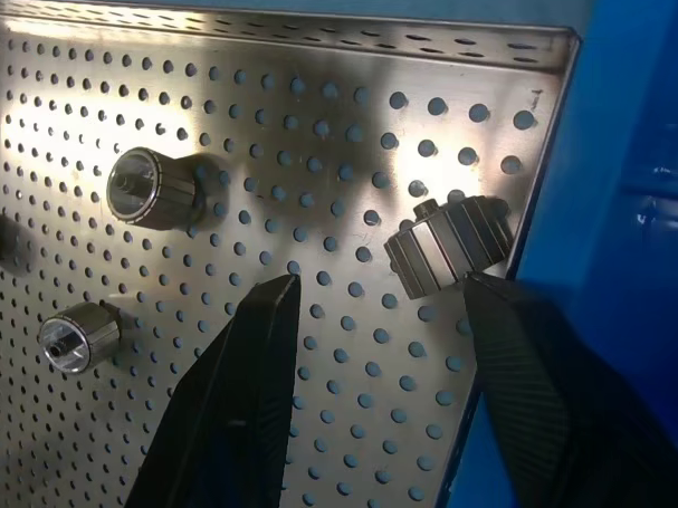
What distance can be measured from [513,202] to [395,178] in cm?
4.5

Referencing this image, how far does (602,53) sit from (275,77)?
139 mm

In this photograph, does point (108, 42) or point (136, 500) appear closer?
point (136, 500)

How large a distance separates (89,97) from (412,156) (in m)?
0.195

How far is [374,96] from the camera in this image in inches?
6.78

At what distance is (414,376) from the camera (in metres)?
0.177

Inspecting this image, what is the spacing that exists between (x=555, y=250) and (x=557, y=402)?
36 millimetres

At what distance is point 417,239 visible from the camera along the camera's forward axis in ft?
0.478

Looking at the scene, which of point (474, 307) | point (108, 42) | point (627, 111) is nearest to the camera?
point (627, 111)

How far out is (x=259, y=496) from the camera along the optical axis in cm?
6.8

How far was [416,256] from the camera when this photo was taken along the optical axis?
14.8 cm

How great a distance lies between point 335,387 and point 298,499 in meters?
0.064

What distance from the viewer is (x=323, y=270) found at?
19.2 cm

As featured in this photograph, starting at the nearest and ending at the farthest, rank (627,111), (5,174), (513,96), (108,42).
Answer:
(627,111) < (513,96) < (108,42) < (5,174)

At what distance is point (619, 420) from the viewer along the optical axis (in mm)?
61

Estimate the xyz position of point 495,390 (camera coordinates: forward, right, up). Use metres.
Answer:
(0.087, 0.031, -0.027)

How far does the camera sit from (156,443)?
61 millimetres

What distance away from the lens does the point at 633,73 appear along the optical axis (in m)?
0.082

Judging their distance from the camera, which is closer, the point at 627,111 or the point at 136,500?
the point at 136,500

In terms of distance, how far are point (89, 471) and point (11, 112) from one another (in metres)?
0.245

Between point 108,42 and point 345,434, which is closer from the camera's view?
point 345,434

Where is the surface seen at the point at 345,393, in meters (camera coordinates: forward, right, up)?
(0.192, 0.003, -0.062)

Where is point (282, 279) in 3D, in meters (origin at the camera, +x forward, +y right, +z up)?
(0.102, -0.013, -0.006)
